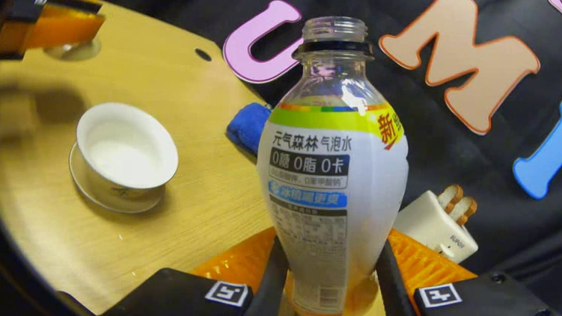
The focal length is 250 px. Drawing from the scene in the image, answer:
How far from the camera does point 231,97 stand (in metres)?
0.60

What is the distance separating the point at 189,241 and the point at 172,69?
17.02 inches

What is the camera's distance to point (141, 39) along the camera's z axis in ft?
1.49

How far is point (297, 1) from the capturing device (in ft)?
2.35

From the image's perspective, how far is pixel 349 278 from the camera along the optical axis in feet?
0.34

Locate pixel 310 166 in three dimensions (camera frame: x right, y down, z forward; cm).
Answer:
(0.9, 0.3, 7.5)

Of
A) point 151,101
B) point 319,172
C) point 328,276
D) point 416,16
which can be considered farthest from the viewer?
point 416,16

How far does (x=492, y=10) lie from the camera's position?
395 millimetres

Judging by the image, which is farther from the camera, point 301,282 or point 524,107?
point 524,107

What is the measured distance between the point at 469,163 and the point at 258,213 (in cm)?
65.3

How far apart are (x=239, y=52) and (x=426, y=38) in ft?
2.04

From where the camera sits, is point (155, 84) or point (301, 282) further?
point (155, 84)

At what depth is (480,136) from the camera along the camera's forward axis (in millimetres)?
542

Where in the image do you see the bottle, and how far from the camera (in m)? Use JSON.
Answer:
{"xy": [333, 178], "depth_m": 0.074}

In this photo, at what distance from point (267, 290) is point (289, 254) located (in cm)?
2.7

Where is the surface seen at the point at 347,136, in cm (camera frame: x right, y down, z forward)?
(2.1, -0.7, 7.2)

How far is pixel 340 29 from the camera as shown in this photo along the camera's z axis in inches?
3.08

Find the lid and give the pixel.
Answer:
(71,50)

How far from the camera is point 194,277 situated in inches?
3.31

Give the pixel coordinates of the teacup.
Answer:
(123, 156)
